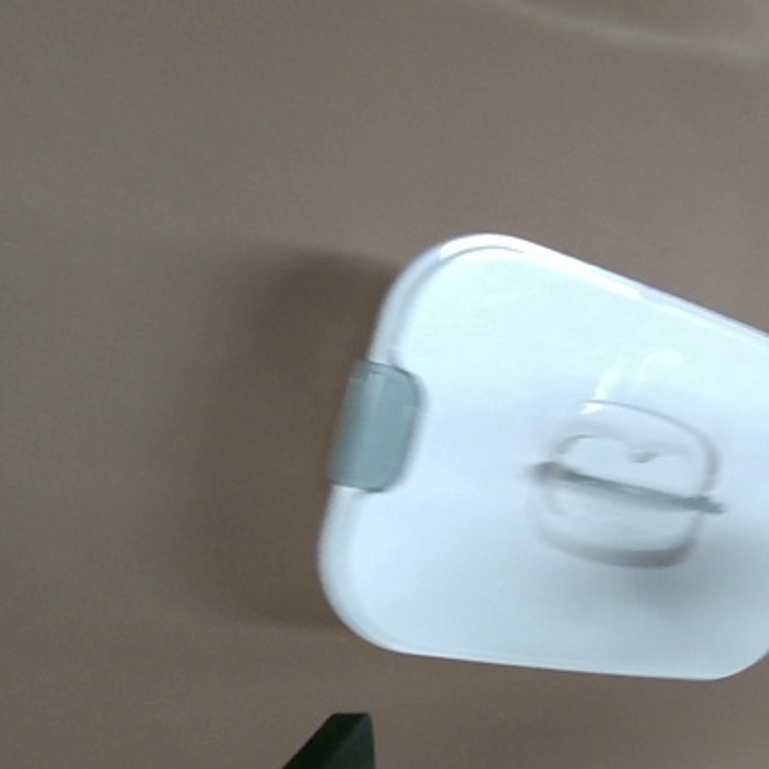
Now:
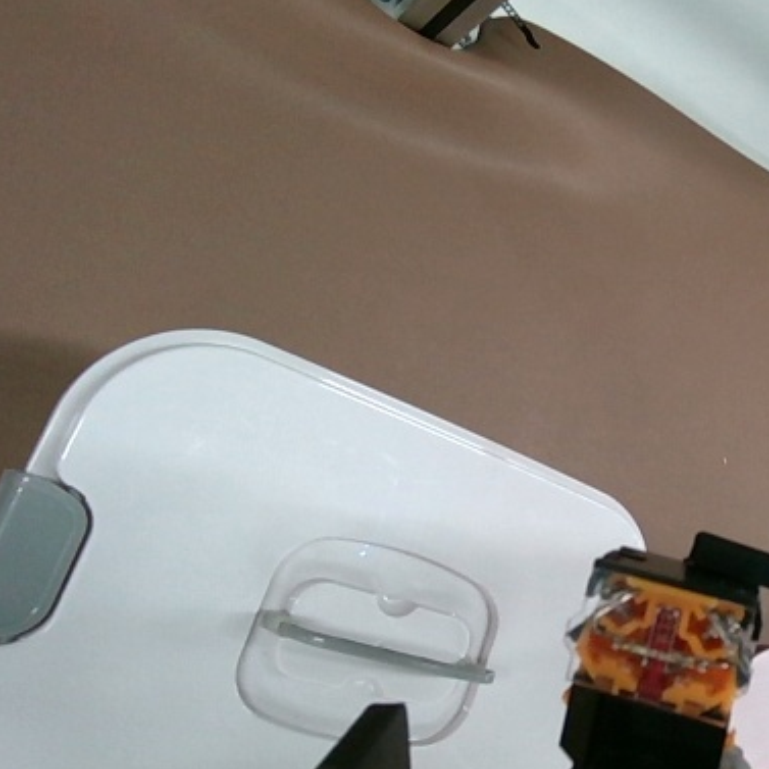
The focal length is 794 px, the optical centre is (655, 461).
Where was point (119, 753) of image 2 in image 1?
[460, 571]
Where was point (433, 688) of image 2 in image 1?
[672, 519]
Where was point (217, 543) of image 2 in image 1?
[509, 410]
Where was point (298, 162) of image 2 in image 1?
[502, 66]
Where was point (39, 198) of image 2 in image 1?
[313, 130]
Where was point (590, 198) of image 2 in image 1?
[756, 64]
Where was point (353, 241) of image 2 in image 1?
[554, 135]
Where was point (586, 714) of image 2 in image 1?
moved
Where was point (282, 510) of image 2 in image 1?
[552, 381]
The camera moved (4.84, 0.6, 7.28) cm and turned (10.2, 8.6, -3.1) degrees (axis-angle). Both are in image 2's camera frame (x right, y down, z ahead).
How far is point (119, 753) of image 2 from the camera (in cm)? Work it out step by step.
In image 1: (460, 571)
Lens distortion: small
Without the rotation = (460, 571) rotated by (-10.2, -8.6, 3.1) degrees = (306, 715)
Parallax in x = 306 - 119 = 187 px
Pixels from centre = 306 - 655 = -349 px
Depth = (focal length × move right - pixels from centre × move ahead) / parallax = (794 × 4.84 - (-349) × 7.28) / 187 = (3842.96 - (-2540.72)) / 187 = 6383.68 / 187 = 34.1 cm
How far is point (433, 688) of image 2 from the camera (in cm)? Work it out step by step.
In image 1: (672, 519)
Lens distortion: small
Without the rotation = (672, 519) rotated by (-10.2, -8.6, 3.1) degrees = (543, 663)
Parallax in x = 543 - 433 = 110 px
Pixels from centre = 543 - 655 = -112 px
Depth = (focal length × move right - pixels from centre × move ahead) / parallax = (794 × 4.84 - (-112) × 7.28) / 110 = (3842.96 - (-815.36)) / 110 = 4658.32 / 110 = 42.3 cm
